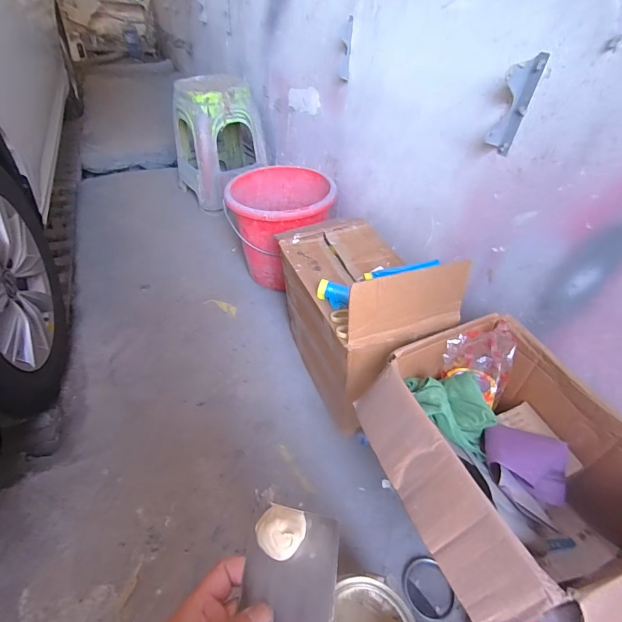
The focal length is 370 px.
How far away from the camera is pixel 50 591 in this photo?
2.239 ft

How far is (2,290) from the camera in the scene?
0.806 meters

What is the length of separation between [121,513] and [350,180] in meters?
1.165

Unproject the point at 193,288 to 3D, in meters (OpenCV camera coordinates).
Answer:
(-0.453, -0.087, 1.433)

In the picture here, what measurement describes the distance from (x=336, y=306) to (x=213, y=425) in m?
0.455

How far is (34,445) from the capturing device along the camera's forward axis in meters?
0.914

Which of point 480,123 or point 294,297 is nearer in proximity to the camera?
point 480,123

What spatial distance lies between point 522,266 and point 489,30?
46.0cm

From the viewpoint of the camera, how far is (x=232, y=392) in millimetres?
1040

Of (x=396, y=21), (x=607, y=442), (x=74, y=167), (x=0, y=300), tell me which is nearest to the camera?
(x=607, y=442)

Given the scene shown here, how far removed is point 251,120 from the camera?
1696mm

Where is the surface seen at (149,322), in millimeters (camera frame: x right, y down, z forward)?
(-549, 38, 1264)

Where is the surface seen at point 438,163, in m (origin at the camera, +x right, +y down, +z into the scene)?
(0.317, -0.366, 0.922)

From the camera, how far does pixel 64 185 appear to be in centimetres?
210.3

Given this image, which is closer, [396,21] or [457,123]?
[457,123]

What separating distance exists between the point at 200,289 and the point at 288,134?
0.849m

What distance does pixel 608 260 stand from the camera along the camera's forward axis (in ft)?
1.986

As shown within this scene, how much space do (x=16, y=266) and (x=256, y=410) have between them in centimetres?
69.2

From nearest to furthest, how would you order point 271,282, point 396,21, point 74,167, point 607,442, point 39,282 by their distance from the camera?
point 607,442, point 396,21, point 39,282, point 271,282, point 74,167

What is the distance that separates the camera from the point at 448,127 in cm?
87.1

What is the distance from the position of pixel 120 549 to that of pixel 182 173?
67.15 inches

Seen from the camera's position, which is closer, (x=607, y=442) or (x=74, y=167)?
(x=607, y=442)

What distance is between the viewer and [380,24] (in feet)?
3.308
